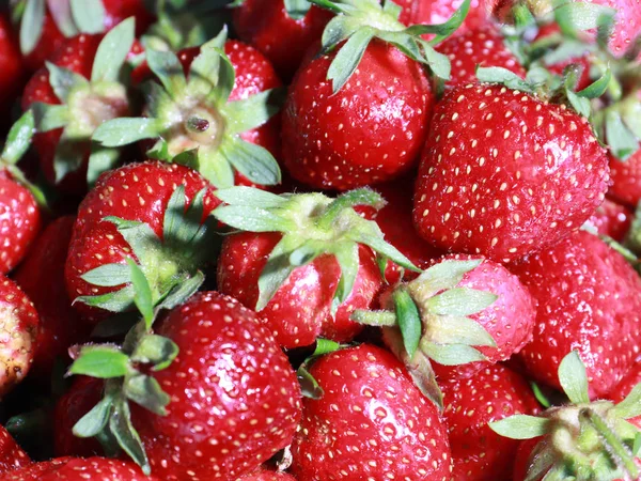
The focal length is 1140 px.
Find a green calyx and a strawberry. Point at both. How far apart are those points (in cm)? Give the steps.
Green calyx: pixel (308, 232), depth: about 18.3 cm
Strawberry: pixel (301, 260), depth: about 17.6 cm
Difference in the image plane: about 0.4 cm
Depth difference = 18.3 - 17.6 = 0.7 cm
Straight-line distance = sqrt(difference in the image plane^2 + depth difference^2) = sqrt(0.4^2 + 0.7^2) = 0.8 cm
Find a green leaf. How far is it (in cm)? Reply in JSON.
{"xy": [408, 321], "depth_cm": 18.5}
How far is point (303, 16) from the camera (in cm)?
22.4
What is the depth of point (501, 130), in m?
0.19
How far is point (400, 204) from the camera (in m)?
0.21
